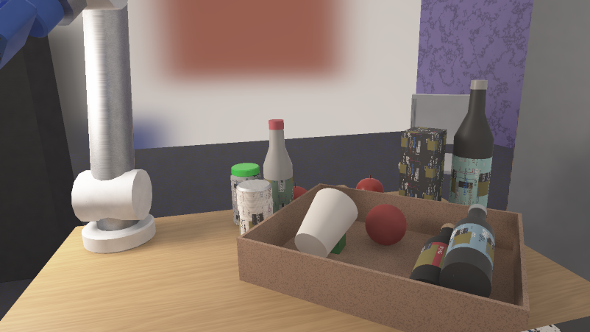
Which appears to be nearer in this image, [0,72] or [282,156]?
[282,156]

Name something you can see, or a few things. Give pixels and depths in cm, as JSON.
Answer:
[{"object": "cup", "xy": [326, 222], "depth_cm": 60.4}, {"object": "bottle", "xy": [278, 166], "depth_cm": 73.4}, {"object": "can", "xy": [253, 203], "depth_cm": 67.5}]

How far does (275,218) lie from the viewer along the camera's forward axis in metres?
0.678

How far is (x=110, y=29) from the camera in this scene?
2.284ft

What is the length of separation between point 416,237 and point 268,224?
0.297 m

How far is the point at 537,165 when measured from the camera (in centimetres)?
99.0

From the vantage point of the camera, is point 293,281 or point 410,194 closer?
point 293,281

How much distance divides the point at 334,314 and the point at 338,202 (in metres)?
0.184

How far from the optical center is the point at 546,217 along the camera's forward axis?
97.6 cm

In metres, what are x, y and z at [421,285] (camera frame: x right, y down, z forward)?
(0.156, 0.147, 0.455)

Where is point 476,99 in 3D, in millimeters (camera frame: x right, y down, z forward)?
(357, -132, 717)

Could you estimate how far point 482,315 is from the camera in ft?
1.399

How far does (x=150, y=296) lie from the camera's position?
0.578m

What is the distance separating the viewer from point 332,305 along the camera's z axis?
0.531 metres

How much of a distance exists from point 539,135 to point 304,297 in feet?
2.680

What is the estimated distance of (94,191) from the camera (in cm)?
69.7

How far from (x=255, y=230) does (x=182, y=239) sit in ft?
0.699

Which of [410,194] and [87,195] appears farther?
[410,194]
